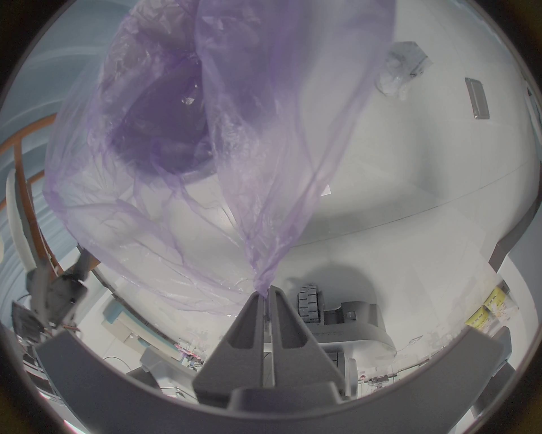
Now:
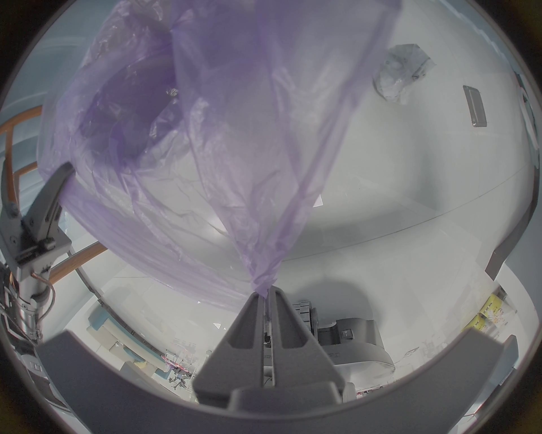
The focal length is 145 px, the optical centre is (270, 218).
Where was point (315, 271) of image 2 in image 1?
[321, 256]
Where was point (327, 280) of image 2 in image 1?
[332, 265]
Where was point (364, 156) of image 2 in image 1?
[367, 148]
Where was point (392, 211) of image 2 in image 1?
[394, 201]
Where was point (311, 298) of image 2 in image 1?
[317, 282]
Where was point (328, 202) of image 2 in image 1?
[335, 191]
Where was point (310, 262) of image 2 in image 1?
[317, 248]
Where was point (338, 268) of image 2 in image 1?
[343, 254]
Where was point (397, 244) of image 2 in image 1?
[398, 232]
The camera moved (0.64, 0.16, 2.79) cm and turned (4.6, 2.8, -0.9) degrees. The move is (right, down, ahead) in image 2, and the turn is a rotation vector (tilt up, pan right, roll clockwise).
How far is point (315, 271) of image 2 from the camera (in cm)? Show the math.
Match in image 1: (321, 256)
Lens distortion: small
Without the rotation = (321, 256) rotated by (-4.6, -2.8, 0.9) degrees = (314, 269)
Disparity in y = 269 - 271 = -2 px, too small to triangulate
Depth ≈ 35.7 cm
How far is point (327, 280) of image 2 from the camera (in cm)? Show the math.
Match in image 1: (332, 265)
Lens distortion: too large to triangulate
Depth ≈ 36.3 cm
